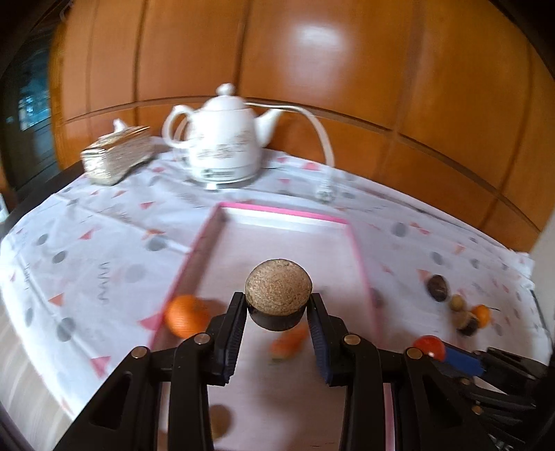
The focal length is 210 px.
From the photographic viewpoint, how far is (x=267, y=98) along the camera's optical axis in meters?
0.411

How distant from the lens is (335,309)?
0.685 feet

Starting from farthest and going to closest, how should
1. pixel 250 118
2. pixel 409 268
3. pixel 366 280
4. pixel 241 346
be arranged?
1. pixel 250 118
2. pixel 409 268
3. pixel 366 280
4. pixel 241 346

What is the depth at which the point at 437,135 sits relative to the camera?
0.336m

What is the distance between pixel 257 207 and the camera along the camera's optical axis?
0.957ft

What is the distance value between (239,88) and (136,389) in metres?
0.553

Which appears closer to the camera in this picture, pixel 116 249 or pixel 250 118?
pixel 116 249

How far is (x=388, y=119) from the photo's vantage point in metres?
0.363

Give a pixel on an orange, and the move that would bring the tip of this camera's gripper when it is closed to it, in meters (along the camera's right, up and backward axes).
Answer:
(185, 315), offset (-0.068, -0.022, -0.015)

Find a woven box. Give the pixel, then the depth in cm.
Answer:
(116, 156), 34.8 cm

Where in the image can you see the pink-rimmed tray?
[288,211]

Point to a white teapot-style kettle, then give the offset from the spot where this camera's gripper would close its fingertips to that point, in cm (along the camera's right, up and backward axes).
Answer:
[225,144], offset (-8.4, 20.0, -19.6)

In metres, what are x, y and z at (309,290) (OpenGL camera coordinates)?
(0.018, -0.025, -0.108)

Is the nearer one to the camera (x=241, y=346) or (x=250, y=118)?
(x=241, y=346)

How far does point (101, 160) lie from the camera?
32.2 centimetres

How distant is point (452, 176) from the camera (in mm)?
376

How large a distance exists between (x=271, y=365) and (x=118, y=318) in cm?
15.8

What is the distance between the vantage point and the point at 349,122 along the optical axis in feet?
1.314

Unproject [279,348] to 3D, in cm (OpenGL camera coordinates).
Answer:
(0.3, -8.5, -15.5)

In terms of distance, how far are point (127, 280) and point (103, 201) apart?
244 mm

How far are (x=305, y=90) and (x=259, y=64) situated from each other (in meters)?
0.125
